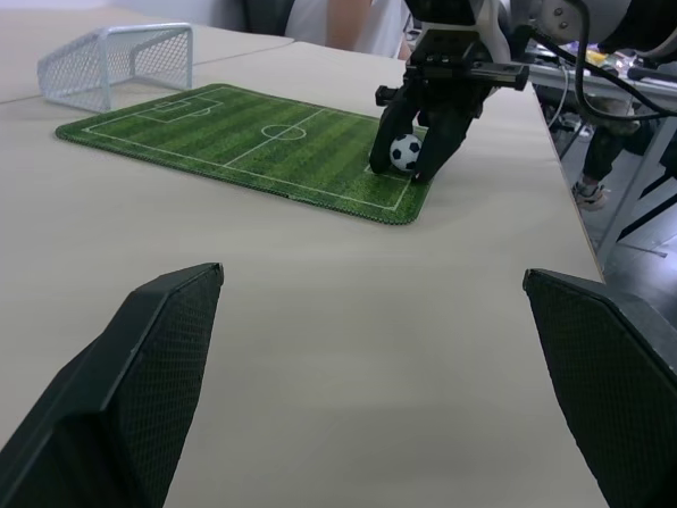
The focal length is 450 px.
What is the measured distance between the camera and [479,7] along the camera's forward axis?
0.258 m

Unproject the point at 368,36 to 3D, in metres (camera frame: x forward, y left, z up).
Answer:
(0.941, -0.064, 0.460)

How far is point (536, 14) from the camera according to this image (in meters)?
0.295

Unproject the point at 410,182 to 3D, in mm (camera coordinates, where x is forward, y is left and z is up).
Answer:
(286, -46, 46)

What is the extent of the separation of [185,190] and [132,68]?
9.18 inches

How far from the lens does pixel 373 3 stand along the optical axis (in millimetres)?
924

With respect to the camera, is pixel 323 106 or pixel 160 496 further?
pixel 323 106

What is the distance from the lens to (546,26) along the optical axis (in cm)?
29.9

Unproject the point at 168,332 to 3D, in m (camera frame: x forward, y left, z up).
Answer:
(0.072, 0.027, -0.013)

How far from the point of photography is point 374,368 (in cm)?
14.5

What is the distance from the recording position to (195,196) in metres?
0.235

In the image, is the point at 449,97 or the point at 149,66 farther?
the point at 149,66

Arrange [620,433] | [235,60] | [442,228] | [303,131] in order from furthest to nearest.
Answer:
[235,60] > [303,131] > [442,228] > [620,433]

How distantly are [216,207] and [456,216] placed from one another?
0.442ft

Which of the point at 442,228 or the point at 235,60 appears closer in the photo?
the point at 442,228

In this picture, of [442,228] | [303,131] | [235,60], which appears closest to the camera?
[442,228]

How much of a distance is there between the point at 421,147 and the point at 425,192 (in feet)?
0.104

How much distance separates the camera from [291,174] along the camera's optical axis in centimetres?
27.1

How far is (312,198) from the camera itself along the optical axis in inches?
9.73

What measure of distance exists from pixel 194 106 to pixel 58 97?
3.82 inches

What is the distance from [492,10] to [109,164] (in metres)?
0.235

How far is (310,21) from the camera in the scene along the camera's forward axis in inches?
40.33

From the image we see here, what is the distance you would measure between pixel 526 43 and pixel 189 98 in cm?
26.7
